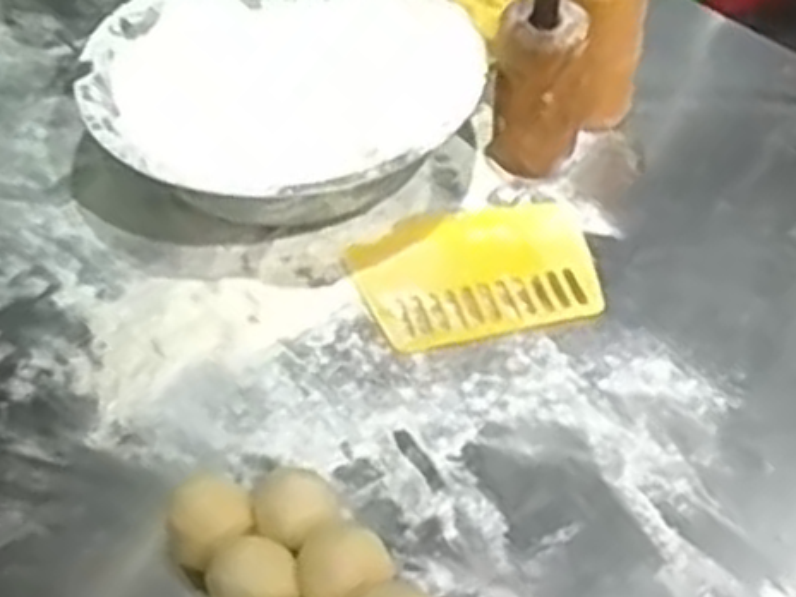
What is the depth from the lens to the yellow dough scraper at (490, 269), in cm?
81.8
